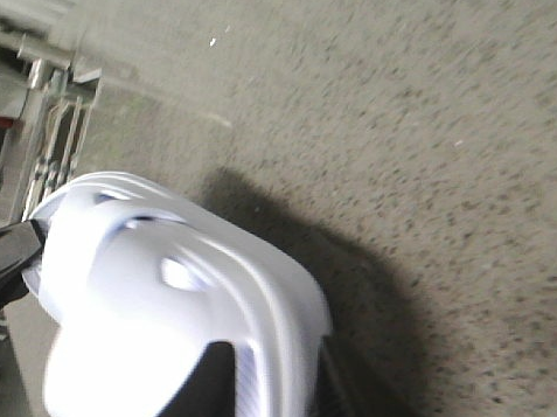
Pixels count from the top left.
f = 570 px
Q1. How far is the surface at (36,251) away from the surface at (431,30)? Tell me briefly.
A1. About 27.7 cm apart.

Q2. Depth to the surface at (51,365), please. Tell me briefly.
A2. The depth is 27.6 cm.

Q3. Which one is more distant from the lens: the surface at (431,30) or the surface at (36,251)? Tell me briefly.
A3. The farther one is the surface at (36,251).

Q4. Between the surface at (520,155) and the surface at (192,144), what's the distance? Tell me briefly.
A4. 31.8 cm

